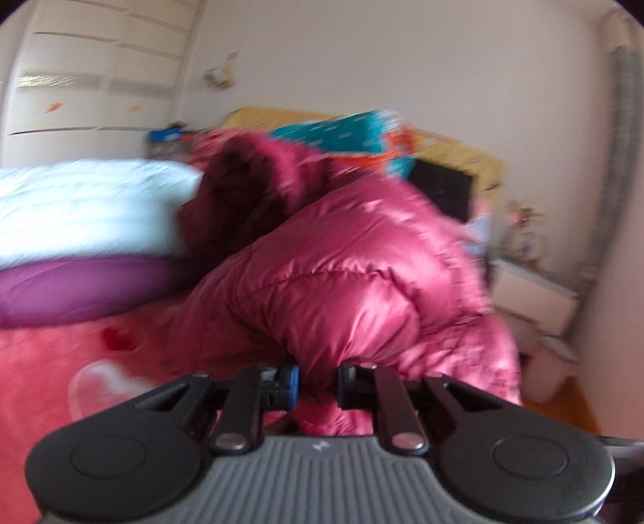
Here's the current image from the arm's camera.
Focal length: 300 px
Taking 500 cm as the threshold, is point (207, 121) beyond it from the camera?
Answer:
no
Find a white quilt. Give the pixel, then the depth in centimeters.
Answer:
(79, 209), 27.2 cm
